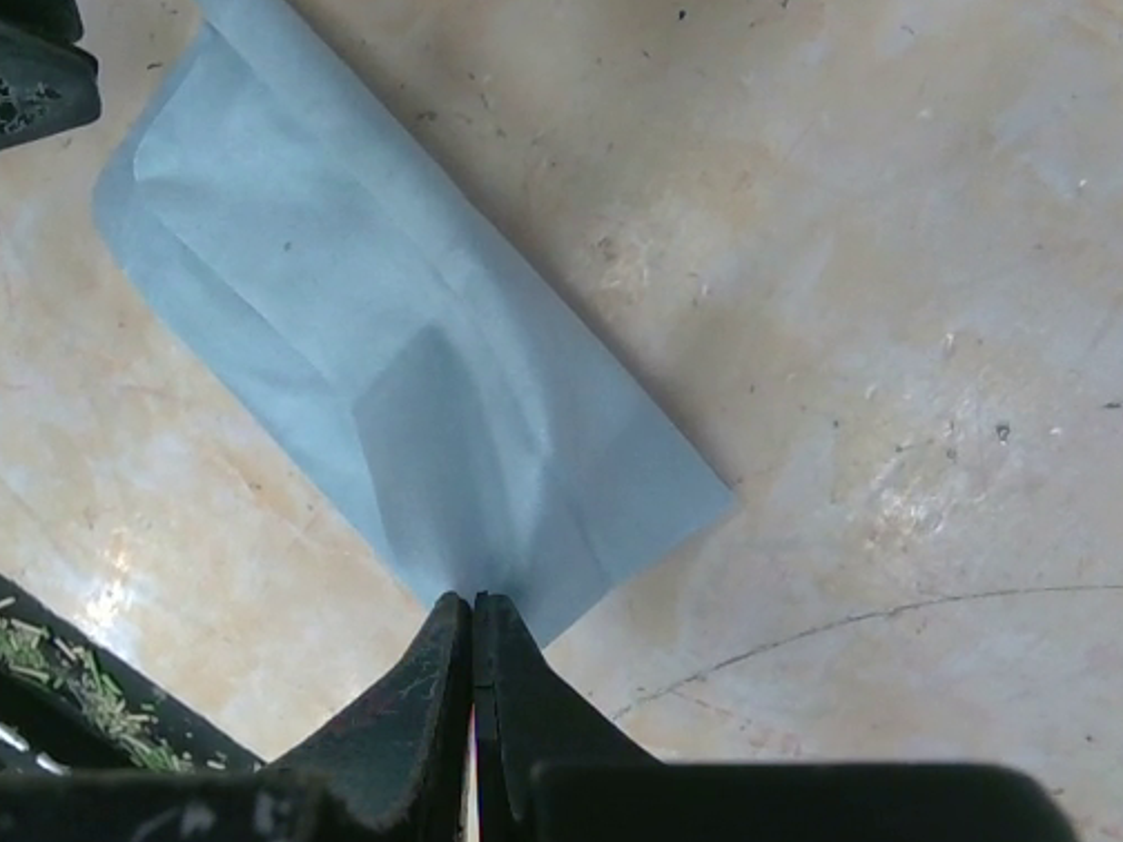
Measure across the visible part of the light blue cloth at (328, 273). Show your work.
Actual span ≈ 13.3 cm
Edges: (162, 91), (613, 584)
Span in pixels = √((613 - 162)² + (584 - 91)²) = 668 px
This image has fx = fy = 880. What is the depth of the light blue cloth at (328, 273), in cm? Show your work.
Depth = focal length × actual span / span in pixels = 880 × 13.3 / 668 = 17.5 cm
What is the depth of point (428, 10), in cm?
15.7
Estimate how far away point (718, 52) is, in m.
0.146
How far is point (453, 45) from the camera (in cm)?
15.7
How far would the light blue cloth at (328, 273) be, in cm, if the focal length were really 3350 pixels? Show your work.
Depth = focal length × actual span / span in pixels = 3350 × 13.3 / 668 = 66.7 cm
